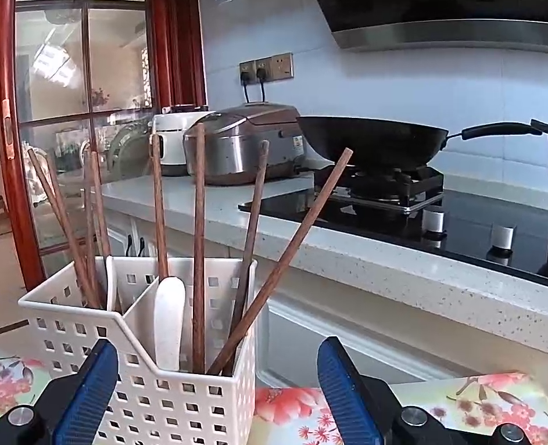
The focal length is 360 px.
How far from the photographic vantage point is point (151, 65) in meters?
1.387

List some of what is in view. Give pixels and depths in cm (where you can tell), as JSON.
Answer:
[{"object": "caddy", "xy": [156, 395], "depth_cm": 19.6}, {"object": "chopsticks", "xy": [200, 244]}, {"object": "spoon", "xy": [170, 318], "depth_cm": 18.6}]

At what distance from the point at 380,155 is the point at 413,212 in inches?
4.39

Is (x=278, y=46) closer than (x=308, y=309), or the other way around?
(x=308, y=309)

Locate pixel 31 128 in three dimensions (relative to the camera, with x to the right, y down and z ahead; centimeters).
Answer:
(-87.3, -37.3, 106.6)

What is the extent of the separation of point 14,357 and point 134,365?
288 mm

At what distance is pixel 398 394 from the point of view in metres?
0.300

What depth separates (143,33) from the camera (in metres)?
1.346

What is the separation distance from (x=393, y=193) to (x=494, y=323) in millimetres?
343

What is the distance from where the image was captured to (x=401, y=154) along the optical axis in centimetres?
57.6

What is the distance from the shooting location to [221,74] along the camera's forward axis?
136.9 centimetres

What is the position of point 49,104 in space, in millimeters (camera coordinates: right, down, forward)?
(-822, -471, 1105)

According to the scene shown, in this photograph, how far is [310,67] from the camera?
3.548ft

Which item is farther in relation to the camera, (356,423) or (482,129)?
(482,129)

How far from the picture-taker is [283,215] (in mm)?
582

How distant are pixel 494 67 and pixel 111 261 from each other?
0.908m

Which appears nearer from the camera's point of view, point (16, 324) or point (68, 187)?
point (68, 187)

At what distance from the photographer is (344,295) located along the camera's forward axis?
0.452 meters
